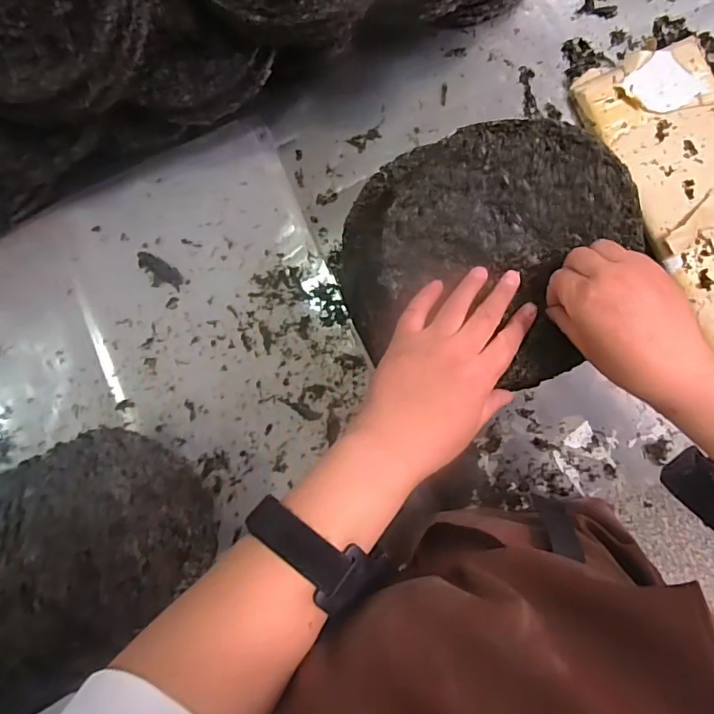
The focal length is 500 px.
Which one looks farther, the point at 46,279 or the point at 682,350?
the point at 46,279

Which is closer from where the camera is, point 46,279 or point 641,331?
point 641,331

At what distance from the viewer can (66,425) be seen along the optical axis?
2.176ft

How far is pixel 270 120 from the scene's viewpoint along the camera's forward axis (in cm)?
62.6

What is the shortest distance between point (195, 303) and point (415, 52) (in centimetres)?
40.2

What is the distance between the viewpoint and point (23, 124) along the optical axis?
1.709 ft

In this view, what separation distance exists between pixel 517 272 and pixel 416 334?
99mm

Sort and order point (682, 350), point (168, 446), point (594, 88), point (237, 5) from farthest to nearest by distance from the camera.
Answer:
point (168, 446) → point (594, 88) → point (237, 5) → point (682, 350)

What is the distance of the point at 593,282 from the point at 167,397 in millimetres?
501

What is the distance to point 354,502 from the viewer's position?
0.310 meters

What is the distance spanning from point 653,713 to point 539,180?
0.304 metres

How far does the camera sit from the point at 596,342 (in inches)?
12.19

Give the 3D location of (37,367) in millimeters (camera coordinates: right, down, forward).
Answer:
(-363, 3, 666)

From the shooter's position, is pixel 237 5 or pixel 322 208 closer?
pixel 237 5

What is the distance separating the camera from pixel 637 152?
20.12 inches

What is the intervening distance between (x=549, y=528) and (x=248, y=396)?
0.369 metres

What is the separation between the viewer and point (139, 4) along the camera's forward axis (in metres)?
0.485

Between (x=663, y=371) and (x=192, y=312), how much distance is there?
50.9 centimetres

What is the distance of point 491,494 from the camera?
59.4 cm

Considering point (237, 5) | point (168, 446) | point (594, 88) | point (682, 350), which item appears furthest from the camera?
point (168, 446)

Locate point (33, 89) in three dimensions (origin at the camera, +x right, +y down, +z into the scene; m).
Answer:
(-0.293, -0.251, 0.488)

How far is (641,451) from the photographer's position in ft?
1.823

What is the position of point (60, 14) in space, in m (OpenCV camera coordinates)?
(-0.265, -0.314, 0.466)
